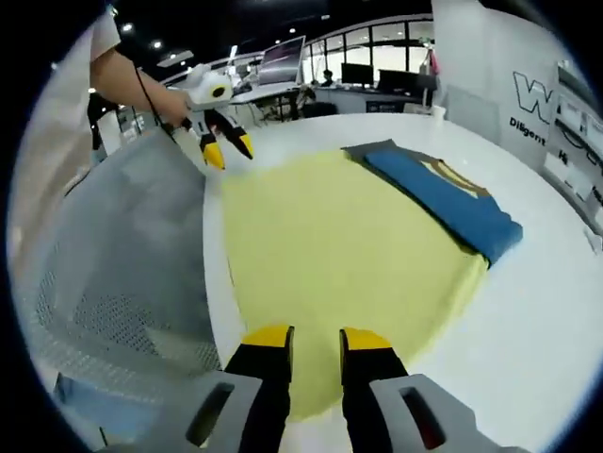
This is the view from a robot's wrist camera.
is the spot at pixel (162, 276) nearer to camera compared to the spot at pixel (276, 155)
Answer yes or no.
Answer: yes
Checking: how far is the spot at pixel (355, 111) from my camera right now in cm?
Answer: 200.5 cm
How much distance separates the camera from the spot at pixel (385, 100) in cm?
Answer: 182.6 cm
